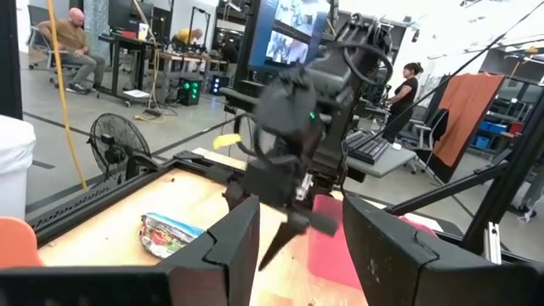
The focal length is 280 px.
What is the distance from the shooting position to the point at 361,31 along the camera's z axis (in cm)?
44.4

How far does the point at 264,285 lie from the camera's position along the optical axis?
0.418 metres

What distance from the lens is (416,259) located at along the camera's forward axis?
0.060 m

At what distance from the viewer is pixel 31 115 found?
290.6 cm

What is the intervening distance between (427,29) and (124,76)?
16.851 feet

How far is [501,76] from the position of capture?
11.164 feet

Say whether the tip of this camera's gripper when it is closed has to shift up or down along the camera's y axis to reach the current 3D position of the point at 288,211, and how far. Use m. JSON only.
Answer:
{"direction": "down", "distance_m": 0.047}

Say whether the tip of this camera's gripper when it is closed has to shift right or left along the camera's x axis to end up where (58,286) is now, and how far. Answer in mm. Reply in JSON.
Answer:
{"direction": "left", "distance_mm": 38}

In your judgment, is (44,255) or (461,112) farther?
(461,112)

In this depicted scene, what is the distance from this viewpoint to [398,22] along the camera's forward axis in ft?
15.814

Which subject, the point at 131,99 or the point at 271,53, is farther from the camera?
the point at 131,99

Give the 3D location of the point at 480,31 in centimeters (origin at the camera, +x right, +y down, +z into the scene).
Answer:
(329.4, -199.8, 434.7)

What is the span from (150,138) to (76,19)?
8.050ft

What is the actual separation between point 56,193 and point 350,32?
85.61 inches

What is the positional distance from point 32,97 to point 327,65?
4.350 metres

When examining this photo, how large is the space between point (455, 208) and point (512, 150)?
10.402 ft

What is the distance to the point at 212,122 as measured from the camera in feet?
13.869

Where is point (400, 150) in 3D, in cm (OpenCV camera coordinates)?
(58.3, -2.4, 126.5)

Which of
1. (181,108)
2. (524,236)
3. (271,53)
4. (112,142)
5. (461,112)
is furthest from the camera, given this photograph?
(181,108)

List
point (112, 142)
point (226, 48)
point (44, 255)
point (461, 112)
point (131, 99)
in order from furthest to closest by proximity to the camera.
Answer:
point (226, 48) → point (131, 99) → point (461, 112) → point (112, 142) → point (44, 255)

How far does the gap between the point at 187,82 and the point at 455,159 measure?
422.6cm

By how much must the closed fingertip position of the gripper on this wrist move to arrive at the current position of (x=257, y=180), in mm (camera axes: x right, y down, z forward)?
(-28, 7, 183)

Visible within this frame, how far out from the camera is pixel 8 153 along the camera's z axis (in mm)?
1140

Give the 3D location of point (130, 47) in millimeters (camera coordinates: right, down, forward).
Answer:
(-2040, -1545, 3870)

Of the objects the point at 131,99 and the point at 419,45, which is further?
the point at 419,45

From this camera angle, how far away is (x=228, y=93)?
3.972 ft

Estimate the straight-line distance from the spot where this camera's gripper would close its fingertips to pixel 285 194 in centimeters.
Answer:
18.0
